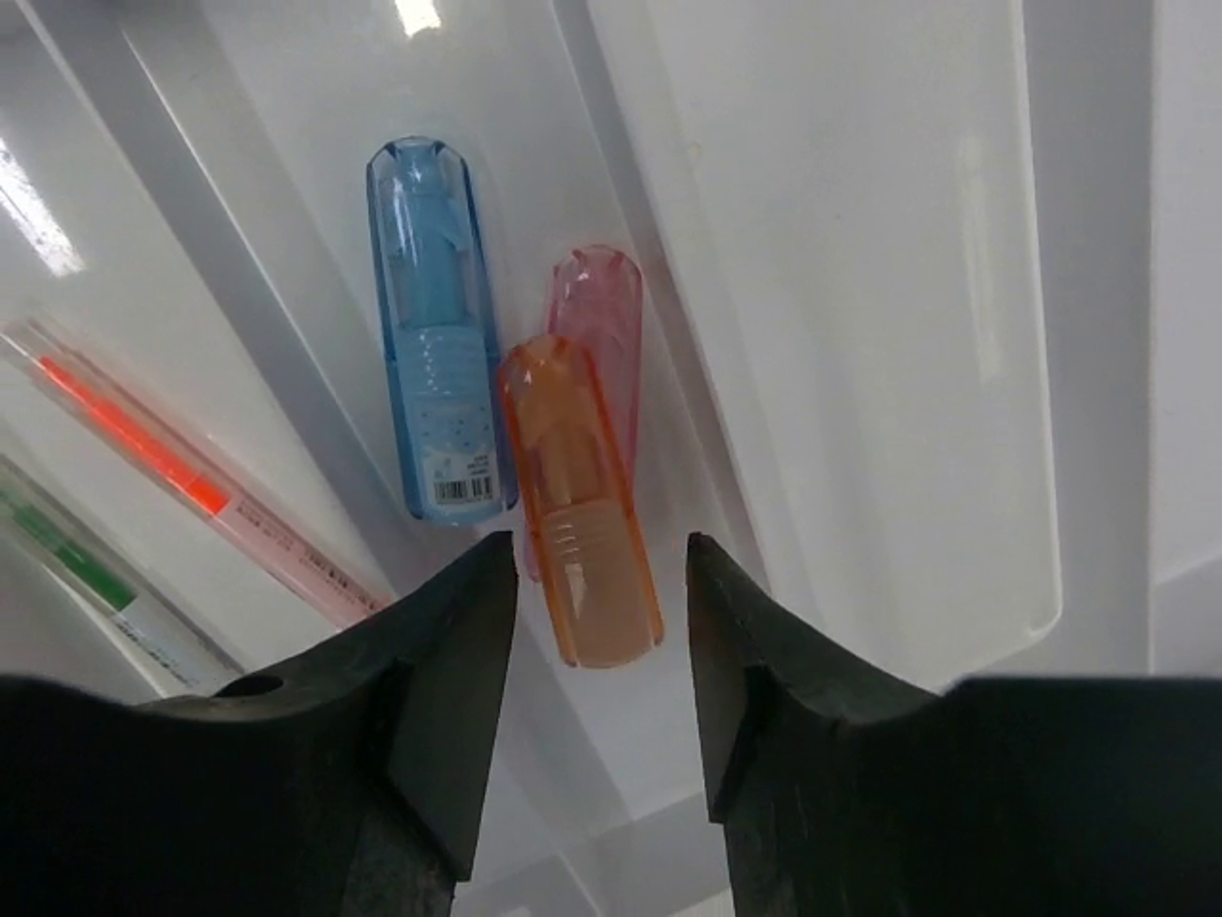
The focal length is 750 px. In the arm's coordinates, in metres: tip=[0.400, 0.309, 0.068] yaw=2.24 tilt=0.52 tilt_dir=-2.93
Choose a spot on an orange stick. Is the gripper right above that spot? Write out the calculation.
Orange stick: pixel (579, 516)
Going straight down, the gripper lands at: (577, 499)
Gap right in the picture: about 0.000 m
Gap up in the picture: about -0.004 m
Picture right, in the arm's axes = (cos(yaw), sin(yaw)) = (cos(2.24), sin(2.24)) = (-0.620, 0.784)
Picture up, in the arm's axes = (-sin(yaw), cos(yaw)) = (-0.784, -0.620)
Move = gap right * picture right + gap up * picture up = 0.000 * (-0.620, 0.784) + (-0.004) * (-0.784, -0.620) = (0.003, 0.002) m
Goal = tip + move = (0.400, 0.309) + (0.003, 0.002) = (0.403, 0.311) m
Distance to move = sqrt(0.003^2 + 0.002^2) = 0.004 m
Lined up (within 0.02 m)? 0.004 < 0.02, so yes
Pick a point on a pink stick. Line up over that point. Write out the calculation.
Pink stick: pixel (596, 306)
Going straight down, the gripper lands at: (577, 499)
Gap right in the picture: about 0.008 m
Gap up in the picture: about 0.041 m
Picture right, in the arm's axes = (cos(yaw), sin(yaw)) = (cos(2.24), sin(2.24)) = (-0.620, 0.784)
Picture up, in the arm's axes = (-sin(yaw), cos(yaw)) = (-0.784, -0.620)
Move = gap right * picture right + gap up * picture up = 0.008 * (-0.620, 0.784) + 0.041 * (-0.784, -0.620) = (-0.037, -0.019) m
Goal = tip + move = (0.400, 0.309) + (-0.037, -0.019) = (0.363, 0.290) m
Distance to move = sqrt((-0.037)^2 + (-0.019)^2) = 0.042 m
Lined up to begin with (within 0.02 m)? 0.042 >= 0.02, so no
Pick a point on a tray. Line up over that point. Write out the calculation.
Tray: pixel (860, 287)
Going straight down, the gripper lands at: (577, 499)
Gap right in the picture: about 0.076 m
Gap up in the picture: about 0.040 m
Picture right, in the arm's axes = (cos(yaw), sin(yaw)) = (cos(2.24), sin(2.24)) = (-0.620, 0.784)
Picture up, in the arm's axes = (-sin(yaw), cos(yaw)) = (-0.784, -0.620)
Move = gap right * picture right + gap up * picture up = 0.076 * (-0.620, 0.784) + 0.040 * (-0.784, -0.620) = (-0.078, 0.035) m
Goal = tip + move = (0.400, 0.309) + (-0.078, 0.035) = (0.322, 0.344) m
Distance to move = sqrt((-0.078)^2 + 0.035^2) = 0.085 m
Lined up to begin with (within 0.02 m)? 0.085 >= 0.02, so no
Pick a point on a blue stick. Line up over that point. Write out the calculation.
Blue stick: pixel (436, 344)
Going straight down, the gripper lands at: (577, 499)
Gap right in the picture: about -0.028 m
Gap up in the picture: about 0.035 m
Picture right, in the arm's axes = (cos(yaw), sin(yaw)) = (cos(2.24), sin(2.24)) = (-0.620, 0.784)
Picture up, in the arm's axes = (-sin(yaw), cos(yaw)) = (-0.784, -0.620)
Move = gap right * picture right + gap up * picture up = -0.028 * (-0.620, 0.784) + 0.035 * (-0.784, -0.620) = (-0.010, -0.044) m
Goal = tip + move = (0.400, 0.309) + (-0.010, -0.044) = (0.390, 0.265) m
Distance to move = sqrt((-0.010)^2 + (-0.044)^2) = 0.045 m
Lined up to begin with (within 0.02 m)? 0.045 >= 0.02, so no
